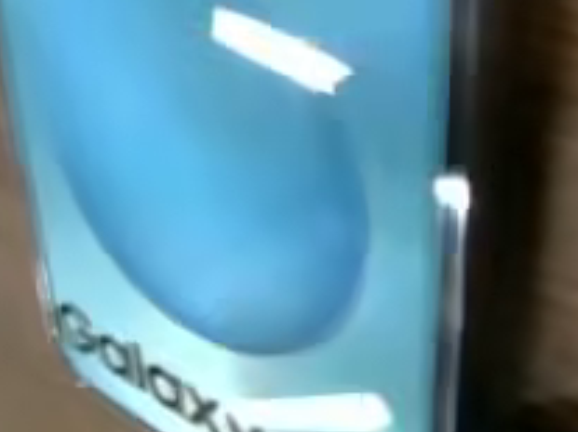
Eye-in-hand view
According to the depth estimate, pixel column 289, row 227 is nine centimetres from the camera.
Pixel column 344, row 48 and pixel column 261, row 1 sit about one centimetre from each other.
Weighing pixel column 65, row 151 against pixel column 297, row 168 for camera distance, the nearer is pixel column 297, row 168.
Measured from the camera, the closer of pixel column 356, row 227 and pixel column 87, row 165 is pixel column 356, row 227.
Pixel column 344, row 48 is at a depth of eight centimetres.
